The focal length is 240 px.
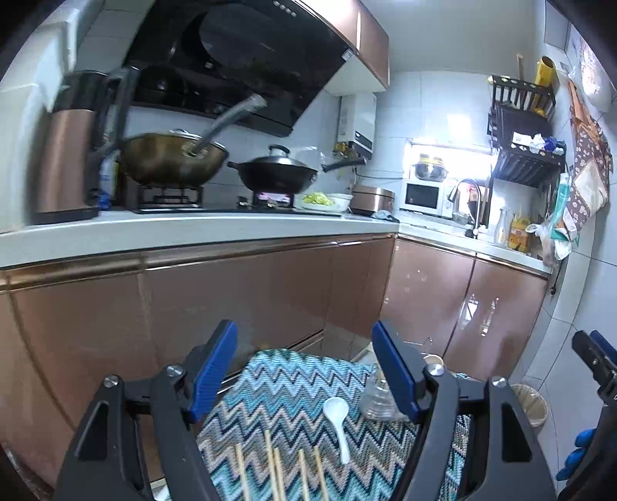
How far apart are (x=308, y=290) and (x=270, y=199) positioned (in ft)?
1.322

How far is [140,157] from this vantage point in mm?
425

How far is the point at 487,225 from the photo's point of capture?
1273mm

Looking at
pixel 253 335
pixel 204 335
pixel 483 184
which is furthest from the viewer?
pixel 483 184

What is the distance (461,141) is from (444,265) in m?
1.042

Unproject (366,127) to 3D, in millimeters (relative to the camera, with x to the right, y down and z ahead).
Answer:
(460, -980, 1524)

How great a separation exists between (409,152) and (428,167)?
220 millimetres

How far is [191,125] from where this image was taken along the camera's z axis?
0.783m

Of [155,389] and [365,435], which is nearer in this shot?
[155,389]

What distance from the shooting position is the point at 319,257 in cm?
68.5

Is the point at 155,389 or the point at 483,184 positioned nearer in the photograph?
the point at 155,389

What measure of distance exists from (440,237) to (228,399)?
113.2 centimetres

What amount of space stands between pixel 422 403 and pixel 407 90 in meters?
2.176

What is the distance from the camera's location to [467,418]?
34.2 centimetres

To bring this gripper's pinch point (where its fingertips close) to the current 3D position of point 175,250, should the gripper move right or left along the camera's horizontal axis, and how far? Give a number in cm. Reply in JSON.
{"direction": "left", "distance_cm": 21.5}

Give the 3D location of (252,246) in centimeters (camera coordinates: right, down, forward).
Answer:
(-11.0, -2.7, 48.3)

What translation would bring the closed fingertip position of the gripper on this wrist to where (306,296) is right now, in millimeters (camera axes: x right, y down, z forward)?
(5, 75, 558)

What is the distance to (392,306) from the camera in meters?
1.266

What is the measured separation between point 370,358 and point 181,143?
1.411m

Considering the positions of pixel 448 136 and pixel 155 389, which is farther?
pixel 448 136

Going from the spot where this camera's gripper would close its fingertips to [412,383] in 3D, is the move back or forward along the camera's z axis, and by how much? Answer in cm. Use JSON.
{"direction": "back", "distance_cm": 5.6}

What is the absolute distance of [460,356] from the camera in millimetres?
1013

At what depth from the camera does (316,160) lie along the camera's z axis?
143.2 cm

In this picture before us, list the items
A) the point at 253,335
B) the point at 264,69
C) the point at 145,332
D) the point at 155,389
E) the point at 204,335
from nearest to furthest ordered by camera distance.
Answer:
1. the point at 155,389
2. the point at 145,332
3. the point at 204,335
4. the point at 253,335
5. the point at 264,69

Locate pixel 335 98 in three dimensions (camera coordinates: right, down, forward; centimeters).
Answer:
(21.6, -114.7, 139.5)

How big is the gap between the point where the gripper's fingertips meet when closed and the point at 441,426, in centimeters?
9.2

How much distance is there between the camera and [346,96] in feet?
4.546
